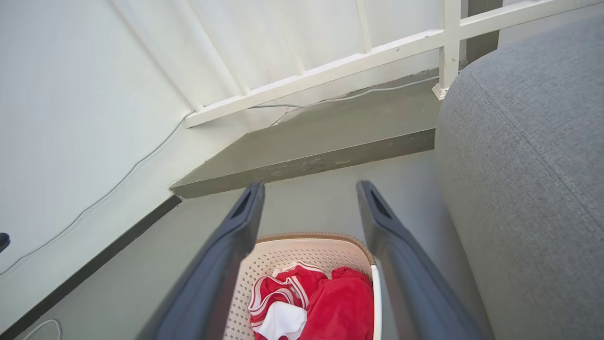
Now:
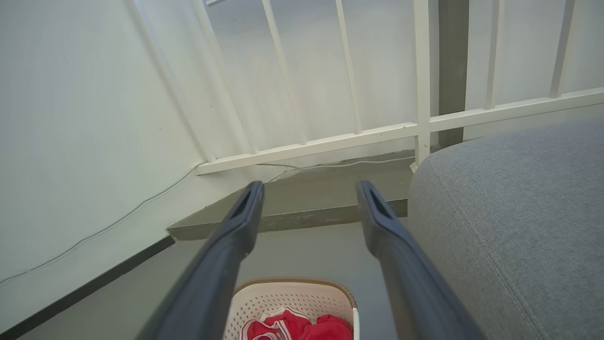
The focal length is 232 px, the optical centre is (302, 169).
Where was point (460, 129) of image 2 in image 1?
[496, 33]
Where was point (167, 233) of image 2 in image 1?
[171, 193]
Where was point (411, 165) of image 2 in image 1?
[434, 87]
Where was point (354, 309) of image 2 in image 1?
[372, 266]
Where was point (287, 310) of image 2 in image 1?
[299, 266]
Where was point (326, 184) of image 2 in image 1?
[333, 122]
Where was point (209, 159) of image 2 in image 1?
[197, 108]
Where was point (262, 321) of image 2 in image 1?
[274, 277]
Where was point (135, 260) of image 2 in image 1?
[145, 222]
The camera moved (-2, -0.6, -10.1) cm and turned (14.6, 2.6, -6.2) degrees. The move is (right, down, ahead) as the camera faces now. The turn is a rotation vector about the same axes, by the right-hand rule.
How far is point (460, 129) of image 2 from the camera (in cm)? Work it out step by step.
In image 1: (496, 33)
Lens distortion: too large to triangulate
Estimated depth ≈ 85.7 cm
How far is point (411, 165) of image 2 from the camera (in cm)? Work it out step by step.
In image 1: (434, 87)
Lens distortion: small
Without the rotation = (434, 87) rotated by (-14.6, -2.6, 6.2) degrees = (419, 163)
Parallax in x = 419 − 411 = 8 px, too small to triangulate
Estimated depth ≈ 83.1 cm
